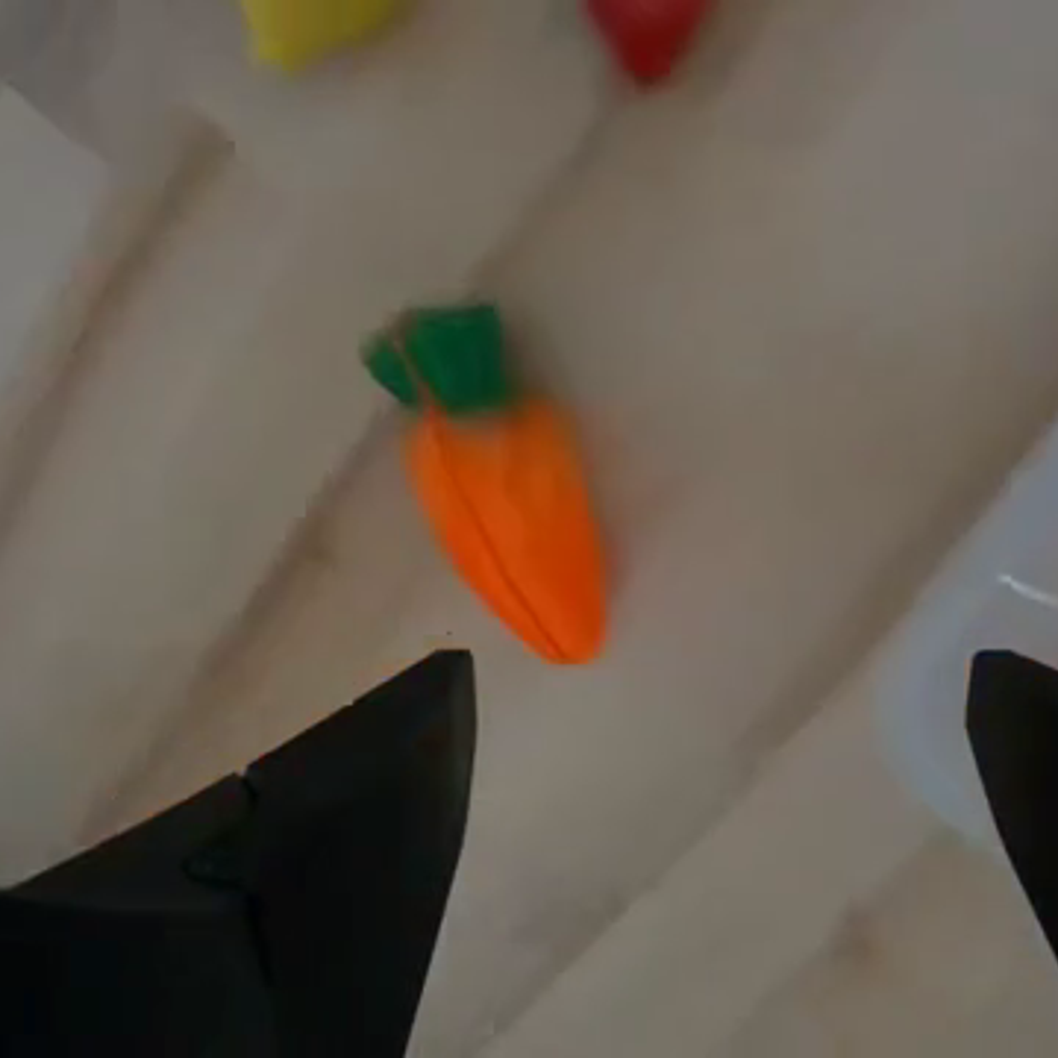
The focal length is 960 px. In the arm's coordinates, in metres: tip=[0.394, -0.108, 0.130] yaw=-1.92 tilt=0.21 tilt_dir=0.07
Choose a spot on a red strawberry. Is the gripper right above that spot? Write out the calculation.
Red strawberry: at (650, 42)
Where the gripper would land: (731, 530)
Offset right in the image ~ -0.018 m
Offset up in the image ~ 0.115 m
Image right, in the arm's axes = (cos(yaw), sin(yaw)) = (cos(-1.92), sin(-1.92)) = (-0.342, -0.940)
Image up, in the arm's axes = (-sin(yaw), cos(yaw)) = (0.940, -0.342)
Move = offset right * image right + offset up * image up = -0.018 * (-0.342, -0.940) + 0.115 * (0.940, -0.342) = (0.114, -0.022) m
Target = tip + move = (0.394, -0.108) + (0.114, -0.022) = (0.508, -0.130) m
Distance to move = sqrt(0.114**2 + (-0.022)**2) = 0.116 m
Lined up (within 0.02 m)? 0.116 >= 0.02, so no
